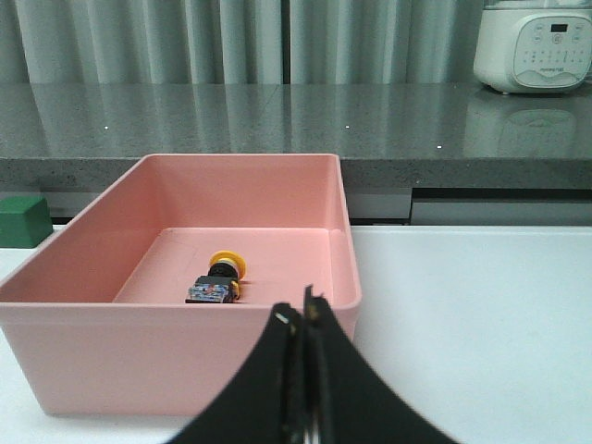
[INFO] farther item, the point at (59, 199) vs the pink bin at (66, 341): the point at (59, 199)
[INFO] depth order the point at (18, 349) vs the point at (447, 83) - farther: the point at (447, 83)
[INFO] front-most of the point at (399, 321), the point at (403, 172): the point at (399, 321)
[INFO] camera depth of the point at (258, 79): 46.3 in
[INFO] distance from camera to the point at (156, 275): 19.5 in
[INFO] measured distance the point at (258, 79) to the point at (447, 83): 18.2 in
